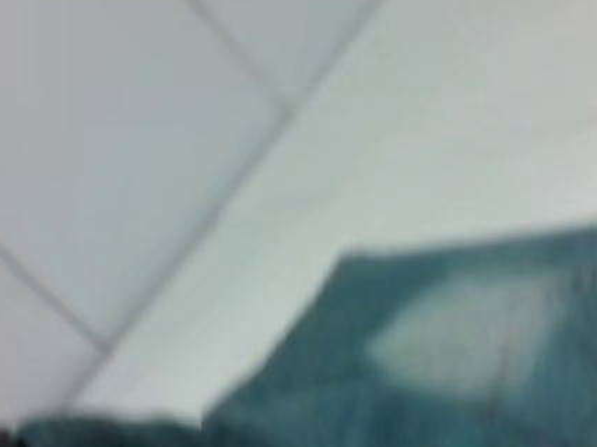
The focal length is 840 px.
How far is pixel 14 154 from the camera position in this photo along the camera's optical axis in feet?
3.061

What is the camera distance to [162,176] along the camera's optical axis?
102.7 cm

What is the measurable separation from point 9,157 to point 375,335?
0.550m

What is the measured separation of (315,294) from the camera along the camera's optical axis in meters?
0.664

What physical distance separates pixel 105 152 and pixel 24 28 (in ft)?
0.531

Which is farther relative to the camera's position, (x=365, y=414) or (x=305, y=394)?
(x=305, y=394)

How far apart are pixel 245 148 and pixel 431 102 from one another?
0.351 m

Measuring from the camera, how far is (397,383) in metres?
0.449

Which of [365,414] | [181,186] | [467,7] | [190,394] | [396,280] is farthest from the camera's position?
[181,186]

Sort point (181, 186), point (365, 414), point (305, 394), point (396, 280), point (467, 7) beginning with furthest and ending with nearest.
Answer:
point (181, 186) > point (467, 7) > point (396, 280) > point (305, 394) > point (365, 414)

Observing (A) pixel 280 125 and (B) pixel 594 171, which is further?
(A) pixel 280 125

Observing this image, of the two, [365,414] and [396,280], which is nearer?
[365,414]

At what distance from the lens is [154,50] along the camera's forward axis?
1.029 m

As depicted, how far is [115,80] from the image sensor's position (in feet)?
3.280

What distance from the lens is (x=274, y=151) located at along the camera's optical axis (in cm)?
106.3

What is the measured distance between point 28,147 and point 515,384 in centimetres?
68.9

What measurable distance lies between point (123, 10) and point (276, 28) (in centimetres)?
21.1

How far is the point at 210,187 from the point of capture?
106.0cm

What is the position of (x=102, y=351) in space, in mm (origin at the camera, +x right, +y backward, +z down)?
(-227, -975, 149)

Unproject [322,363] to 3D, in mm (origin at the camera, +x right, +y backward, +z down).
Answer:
(16, -578, 96)

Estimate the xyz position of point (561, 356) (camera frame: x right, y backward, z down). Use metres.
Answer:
(0.122, -0.399, 0.062)

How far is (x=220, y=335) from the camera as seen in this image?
0.754 meters

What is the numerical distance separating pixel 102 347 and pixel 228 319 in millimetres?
270
